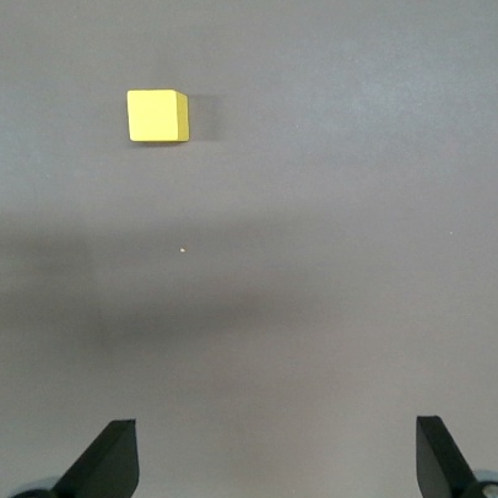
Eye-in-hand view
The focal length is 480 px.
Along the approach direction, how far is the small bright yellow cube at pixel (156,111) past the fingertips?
33.1 centimetres

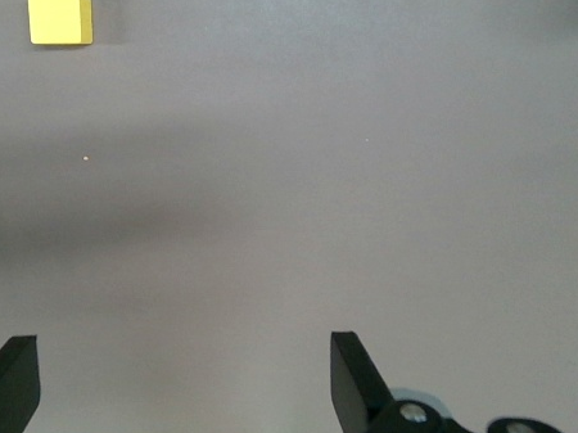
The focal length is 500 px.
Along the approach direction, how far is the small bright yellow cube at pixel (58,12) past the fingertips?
33.1 centimetres

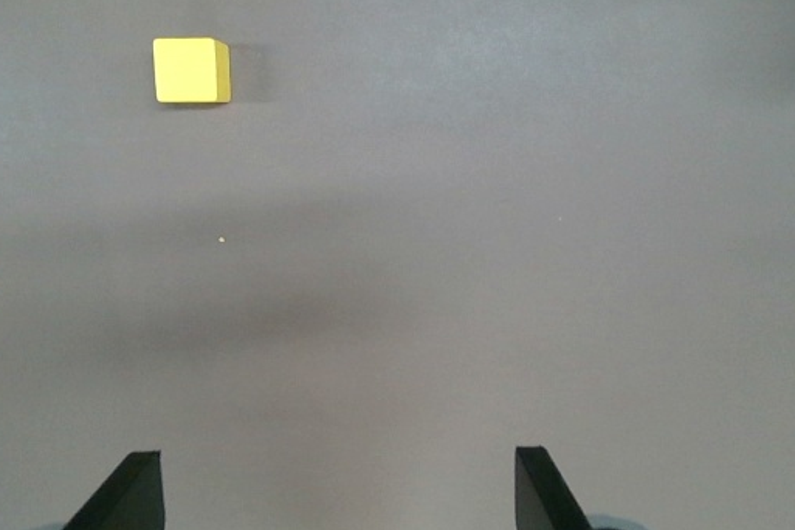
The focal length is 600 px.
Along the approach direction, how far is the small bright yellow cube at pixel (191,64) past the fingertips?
33.2 centimetres

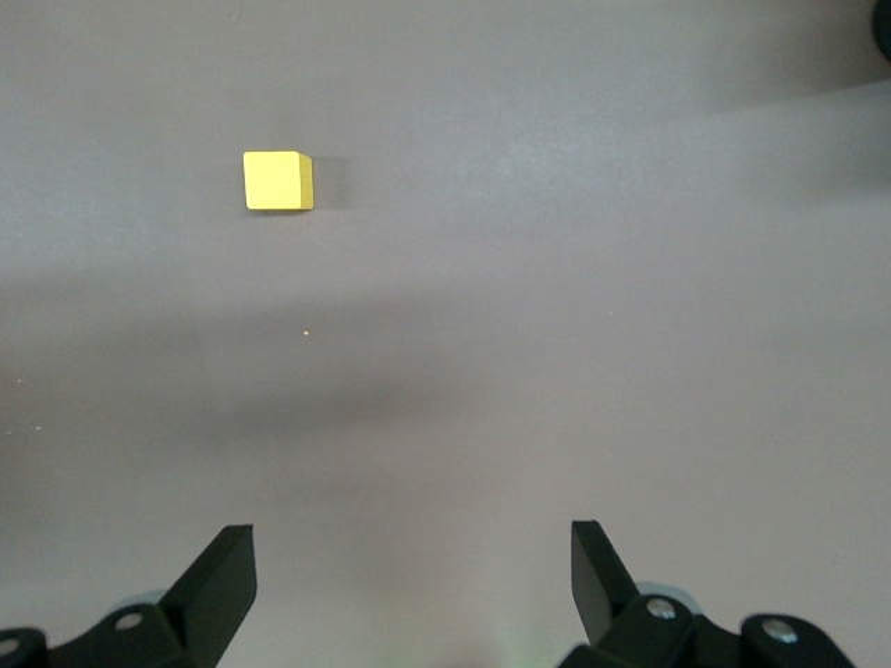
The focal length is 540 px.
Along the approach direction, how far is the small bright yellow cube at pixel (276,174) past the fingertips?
33.1 centimetres

